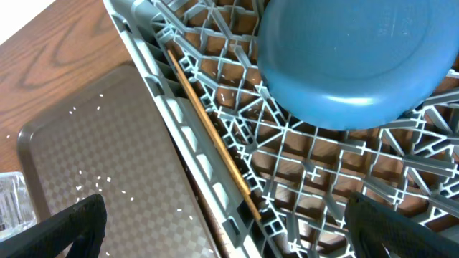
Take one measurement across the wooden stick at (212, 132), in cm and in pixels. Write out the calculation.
Actual size ≈ 27.5 cm
Edges: (167, 51), (260, 218)
Size in the image = √((260 - 167)² + (218 - 51)²) = 191 px
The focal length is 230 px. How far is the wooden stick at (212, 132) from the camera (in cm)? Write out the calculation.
Distance from the camera = focal length × actual size / size in the image = 230 × 27.5 / 191 = 33.1 cm
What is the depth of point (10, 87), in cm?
45.9
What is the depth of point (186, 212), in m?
0.360
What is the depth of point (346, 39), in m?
0.216
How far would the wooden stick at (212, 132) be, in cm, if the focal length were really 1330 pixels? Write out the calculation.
Distance from the camera = focal length × actual size / size in the image = 1330 × 27.5 / 191 = 191.5 cm
